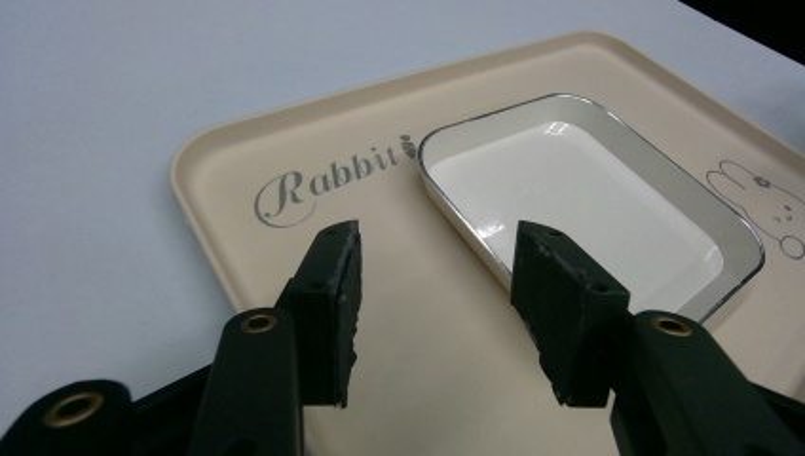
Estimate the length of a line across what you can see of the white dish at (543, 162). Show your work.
True size ≈ 16.5 cm
Edges: (461, 121), (706, 317)
Size in the image = √((706 − 461)² + (317 − 121)²) = 314 px
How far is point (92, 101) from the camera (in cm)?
23.2
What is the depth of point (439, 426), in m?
0.154
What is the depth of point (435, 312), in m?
0.183
